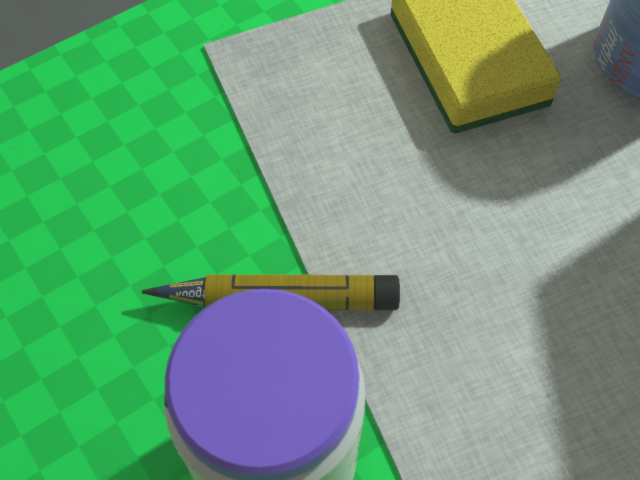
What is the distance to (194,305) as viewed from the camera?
422mm

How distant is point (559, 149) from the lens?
464mm

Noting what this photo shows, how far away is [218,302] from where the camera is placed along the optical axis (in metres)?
0.298

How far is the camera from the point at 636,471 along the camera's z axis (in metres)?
0.381

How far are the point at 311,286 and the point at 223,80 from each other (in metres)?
0.147

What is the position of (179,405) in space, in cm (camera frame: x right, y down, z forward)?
(-4.6, 5.4, 28.0)

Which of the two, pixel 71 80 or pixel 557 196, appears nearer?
pixel 557 196

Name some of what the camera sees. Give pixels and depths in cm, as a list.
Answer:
- jar [265,391]: 28.2 cm

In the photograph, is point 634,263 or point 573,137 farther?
point 573,137

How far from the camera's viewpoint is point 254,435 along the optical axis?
0.275m

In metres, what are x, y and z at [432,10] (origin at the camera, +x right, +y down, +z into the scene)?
(0.063, -0.128, 0.479)

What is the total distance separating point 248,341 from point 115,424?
13.3 cm

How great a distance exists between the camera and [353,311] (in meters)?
0.418

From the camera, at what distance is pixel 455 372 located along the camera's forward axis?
1.321 ft

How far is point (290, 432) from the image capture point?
0.276 meters

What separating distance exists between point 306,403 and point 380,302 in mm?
132
